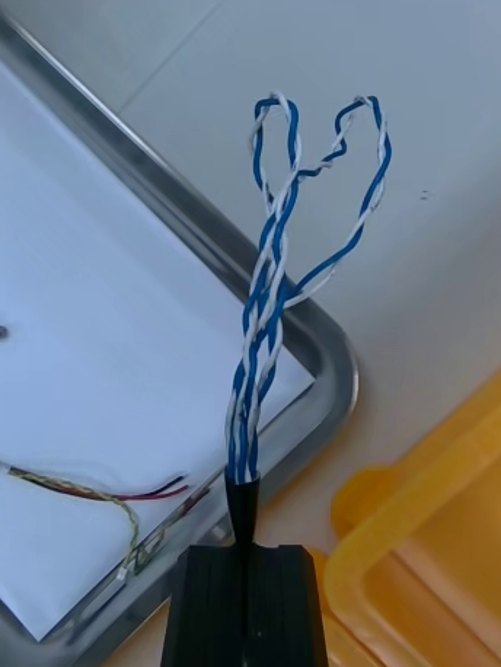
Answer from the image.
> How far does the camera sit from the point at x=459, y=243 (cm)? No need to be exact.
28 centimeters
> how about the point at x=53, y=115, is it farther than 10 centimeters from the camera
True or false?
true
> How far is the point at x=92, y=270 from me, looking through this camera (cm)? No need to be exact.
30 centimeters
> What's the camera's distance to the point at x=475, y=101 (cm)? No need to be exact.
27 centimeters
